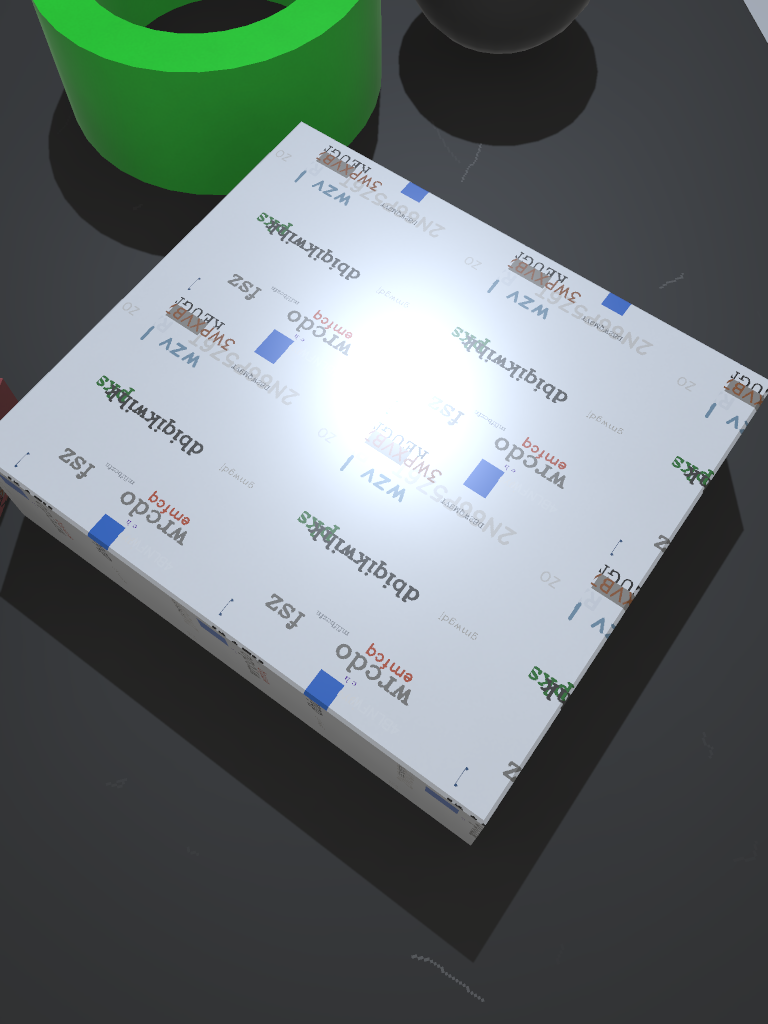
Looking at this photo, what's the depth of the point at 456,192? Report lengths in metres. Tell me briefly.
Answer: The point at 456,192 sits about 0.315 meters away.
Depth reading at the box at pixel 379,464? Report lengths in metres. Tell me briefly.
Answer: The depth is 0.232 meters.
Quick check: how far is the box at pixel 379,464 from the point at 55,445? Report lengths in metres. Tell me briefly.
Answer: Looks like 0.077 meters.
From where this photo was taken, how far away is the point at 759,400? Report lengths in metres. Tell me briefly.
Answer: I'd estimate 0.238 meters.
The point at 478,361 — depth? Report lengths in metres. Tell me briefly.
Answer: Its depth is about 0.243 meters.
How far away from the viewer does the point at 55,445 sit? Report lengths in metres. Tell me briefly.
Answer: Estimated at 0.234 meters.
Depth reading at the point at 675,609? Report lengths in metres. Tell me briefly.
Answer: The camera is 0.258 meters from the point at 675,609.
